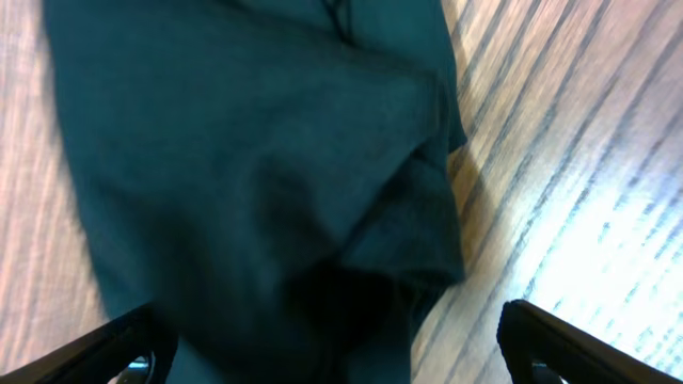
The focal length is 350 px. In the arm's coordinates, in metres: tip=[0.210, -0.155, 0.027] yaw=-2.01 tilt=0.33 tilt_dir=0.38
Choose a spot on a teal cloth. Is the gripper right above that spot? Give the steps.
Teal cloth: at (259, 116)
Spot straight below the gripper: (358, 273)
Offset right in the image ≈ -0.038 m
Offset up in the image ≈ 0.053 m
Image right, in the arm's axes = (cos(yaw), sin(yaw)) = (cos(-2.01), sin(-2.01)) = (-0.425, -0.905)
Image up, in the arm's axes = (-sin(yaw), cos(yaw)) = (0.905, -0.425)
Move = offset right × image right + offset up × image up = -0.038 × (-0.425, -0.905) + 0.053 × (0.905, -0.425) = (0.064, 0.012) m
Goal = tip + move = (0.210, -0.155) + (0.064, 0.012) = (0.274, -0.143) m
Length of the move = √(0.064² + 0.012²) = 0.065 m
Lined up (within 0.02 m)? 0.065 ≥ 0.02, so no
